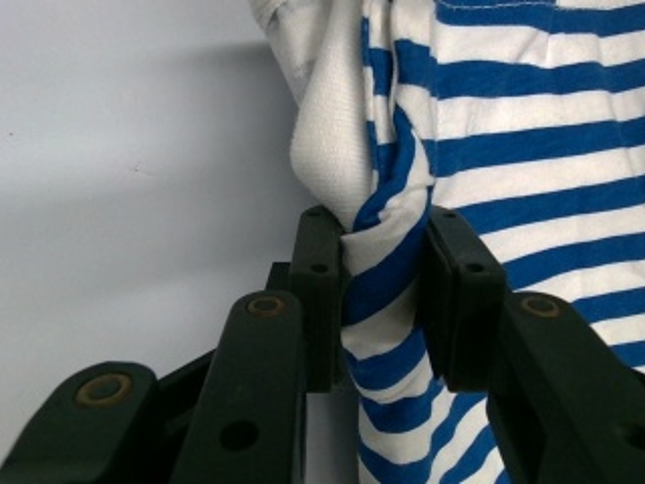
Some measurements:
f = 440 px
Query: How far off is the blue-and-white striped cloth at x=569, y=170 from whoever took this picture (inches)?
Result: It's about 4.7 in away.
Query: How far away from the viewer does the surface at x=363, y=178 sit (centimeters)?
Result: The camera is 8.5 cm from the surface at x=363, y=178.
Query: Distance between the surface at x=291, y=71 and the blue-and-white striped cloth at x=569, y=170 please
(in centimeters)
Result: Close to 8.2 cm.
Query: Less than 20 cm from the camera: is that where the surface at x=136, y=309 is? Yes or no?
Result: yes
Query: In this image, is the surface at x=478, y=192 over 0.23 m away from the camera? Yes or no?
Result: no
